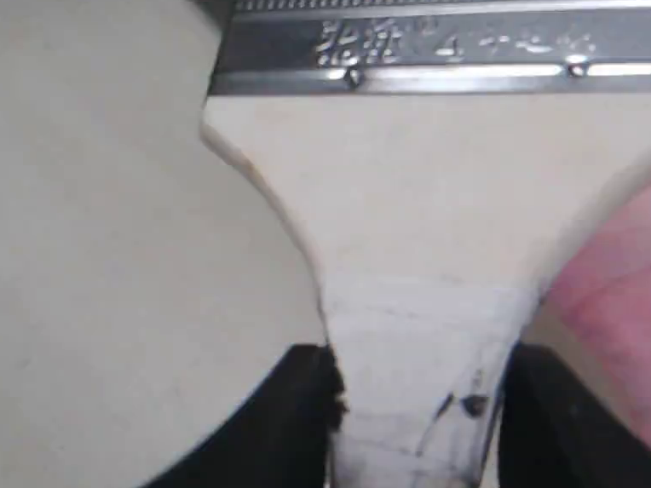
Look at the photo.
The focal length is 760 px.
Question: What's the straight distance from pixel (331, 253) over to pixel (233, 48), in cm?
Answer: About 4.5 centimeters.

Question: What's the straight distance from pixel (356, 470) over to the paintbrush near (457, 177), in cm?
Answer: About 4.7 centimeters.

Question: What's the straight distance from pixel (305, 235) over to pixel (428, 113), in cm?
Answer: About 2.9 centimeters.

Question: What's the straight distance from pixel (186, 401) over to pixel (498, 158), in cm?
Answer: About 24.4 centimeters.

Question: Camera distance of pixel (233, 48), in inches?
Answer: Roughly 5.6 inches from the viewpoint.

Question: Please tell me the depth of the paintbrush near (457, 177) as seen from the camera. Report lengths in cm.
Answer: Maybe 12.0 centimeters.

